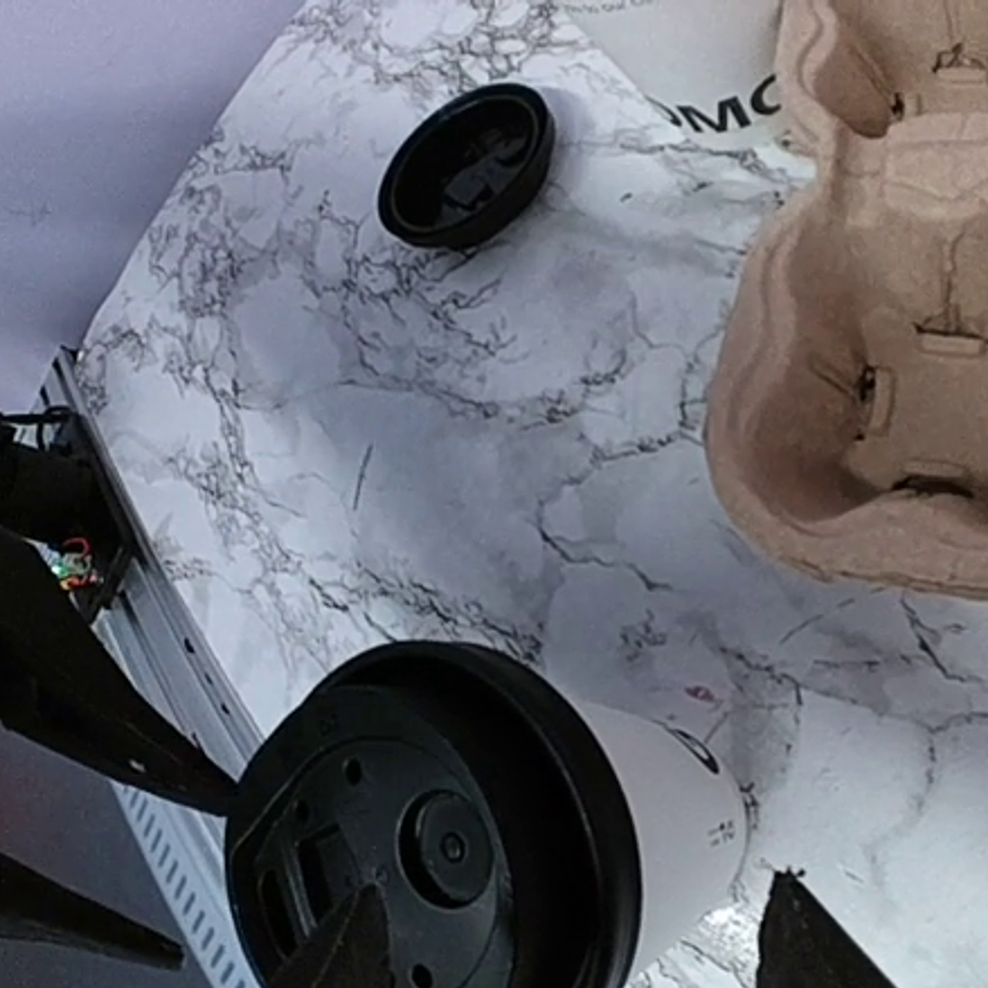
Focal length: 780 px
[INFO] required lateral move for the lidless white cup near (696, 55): right
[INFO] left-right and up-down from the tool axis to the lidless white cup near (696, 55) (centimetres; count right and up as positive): (4.1, 13.1)
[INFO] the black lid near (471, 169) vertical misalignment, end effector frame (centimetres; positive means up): 9.4
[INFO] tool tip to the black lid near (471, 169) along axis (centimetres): 31.2
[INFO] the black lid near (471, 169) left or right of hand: left
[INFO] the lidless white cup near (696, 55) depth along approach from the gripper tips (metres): 0.194
